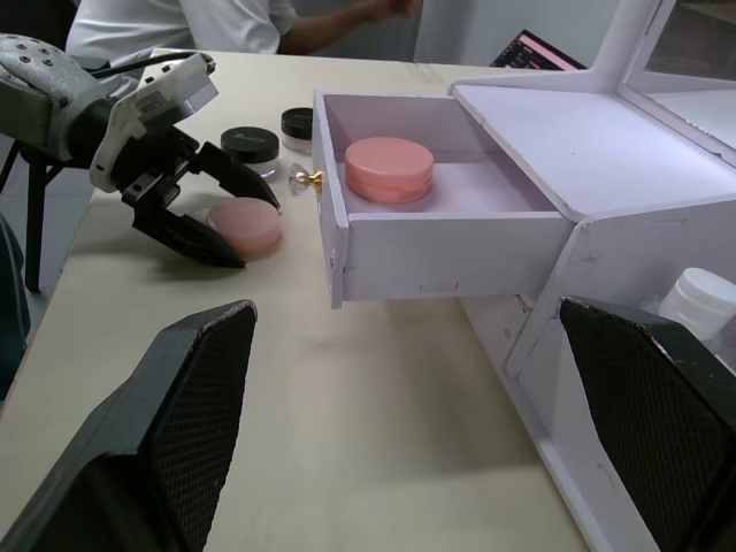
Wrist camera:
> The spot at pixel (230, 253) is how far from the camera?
Approx. 30.9cm
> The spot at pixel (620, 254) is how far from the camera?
Approx. 20.2cm
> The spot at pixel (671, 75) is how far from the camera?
Approx. 32.9cm
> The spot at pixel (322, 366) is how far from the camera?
Approx. 26.0cm
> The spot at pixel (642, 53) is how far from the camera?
Approx. 30.9cm
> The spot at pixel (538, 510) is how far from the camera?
Approx. 21.1cm
